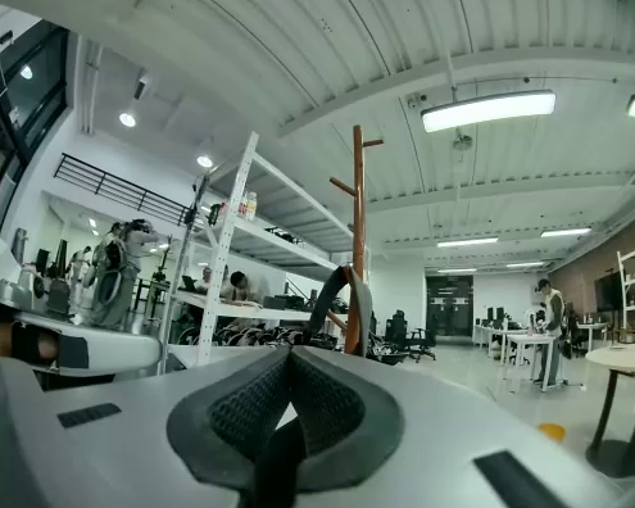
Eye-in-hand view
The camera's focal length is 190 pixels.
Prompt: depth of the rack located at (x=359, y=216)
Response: 55.5 cm

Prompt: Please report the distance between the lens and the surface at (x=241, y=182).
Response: 89.2 cm

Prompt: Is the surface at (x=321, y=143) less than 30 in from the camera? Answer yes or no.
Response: No

